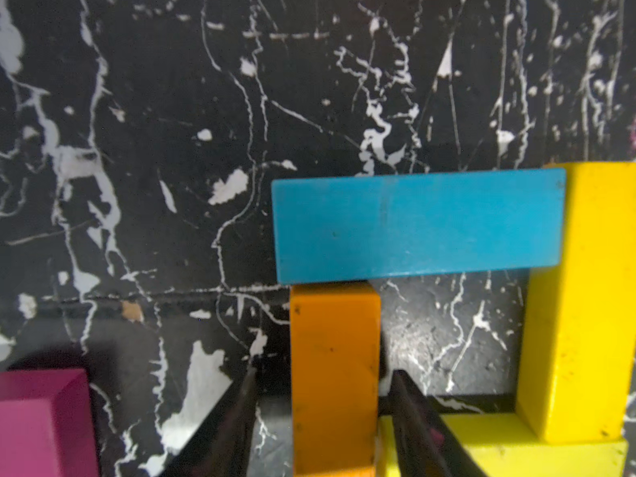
> Find the distance between the yellow base bar near (534, 456) and the camera. Answer in cm. Return JSON.
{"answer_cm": 9.3}
> How far from the camera would you say the surface at (274, 104) is? Answer in cm. Return JSON.
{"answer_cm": 8.7}
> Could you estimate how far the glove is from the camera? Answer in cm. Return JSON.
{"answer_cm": null}
> In this photo, does the upright yellow block lie less than 13 centimetres from the point the shot was taken from? Return JSON.
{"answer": true}
> Give a pixel on an orange block, and its distance along the optical axis in cm. Return JSON.
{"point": [335, 372], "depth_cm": 8.6}
> Q: distance between the surface at (187, 113) and the surface at (284, 110)? Answer in cm. Return JSON.
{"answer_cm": 3.0}
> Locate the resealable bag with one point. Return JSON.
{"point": null}
> How far off is the pink block from whoever took this picture? Answer in cm. Return JSON.
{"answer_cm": 8.6}
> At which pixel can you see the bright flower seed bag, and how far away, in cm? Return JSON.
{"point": null, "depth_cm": null}
